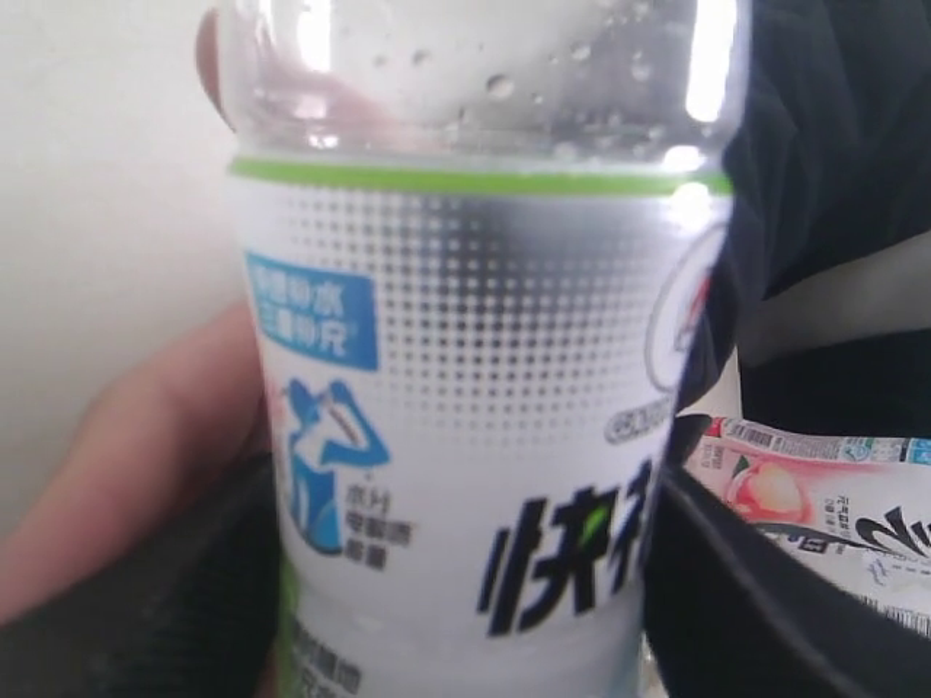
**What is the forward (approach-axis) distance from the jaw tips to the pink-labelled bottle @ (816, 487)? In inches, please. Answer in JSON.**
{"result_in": 10.2}

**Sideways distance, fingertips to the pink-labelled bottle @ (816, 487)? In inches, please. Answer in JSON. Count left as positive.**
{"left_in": -8.0}

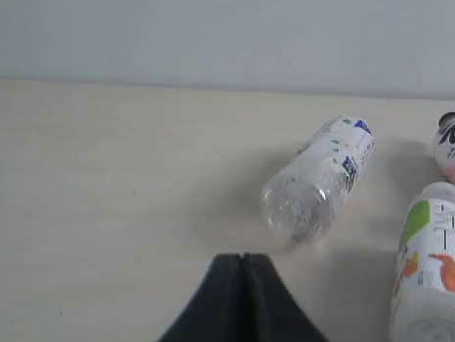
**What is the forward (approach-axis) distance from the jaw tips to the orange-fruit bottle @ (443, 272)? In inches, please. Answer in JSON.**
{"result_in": 6.9}

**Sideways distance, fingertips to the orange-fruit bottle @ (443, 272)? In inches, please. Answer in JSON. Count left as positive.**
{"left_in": -5.2}

